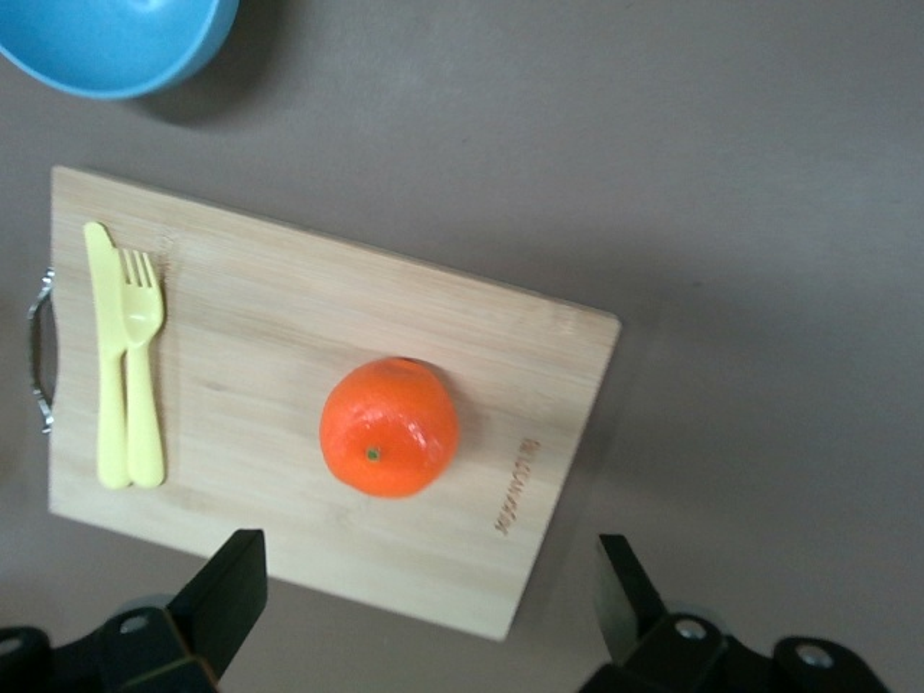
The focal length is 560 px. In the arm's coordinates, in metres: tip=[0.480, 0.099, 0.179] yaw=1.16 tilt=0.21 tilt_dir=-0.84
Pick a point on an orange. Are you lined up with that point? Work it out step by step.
Orange: pixel (390, 422)
Going straight down, the gripper lands at: (474, 378)
Gap right in the picture ~ -0.039 m
Gap up in the picture ~ -0.006 m
Picture right, in the arm's axes = (cos(yaw), sin(yaw)) = (cos(1.16), sin(1.16)) = (0.399, 0.917)
Picture up, in the arm's axes = (-sin(yaw), cos(yaw)) = (-0.917, 0.399)
Move = gap right * picture right + gap up * picture up = -0.039 * (0.399, 0.917) + (-0.006) * (-0.917, 0.399) = (-0.010, -0.038) m
New position = tip + move = (0.480, 0.099) + (-0.010, -0.038) = (0.470, 0.061) m
Distance to move = sqrt((-0.010)**2 + (-0.038)**2) = 0.039 m
Lined up (within 0.02 m)? 0.039 >= 0.02, so no
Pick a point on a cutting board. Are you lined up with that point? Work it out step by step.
Cutting board: pixel (277, 309)
Going straight down, the gripper lands at: (474, 378)
Gap right in the picture ~ -0.114 m
Gap up in the picture ~ 0.042 m
Picture right, in the arm's axes = (cos(yaw), sin(yaw)) = (cos(1.16), sin(1.16)) = (0.399, 0.917)
Picture up, in the arm's axes = (-sin(yaw), cos(yaw)) = (-0.917, 0.399)
Move = gap right * picture right + gap up * picture up = -0.114 * (0.399, 0.917) + 0.042 * (-0.917, 0.399) = (-0.084, -0.088) m
New position = tip + move = (0.480, 0.099) + (-0.084, -0.088) = (0.396, 0.011) m
Distance to move = sqrt((-0.084)**2 + (-0.088)**2) = 0.122 m
Lined up (within 0.02 m)? 0.122 >= 0.02, so no
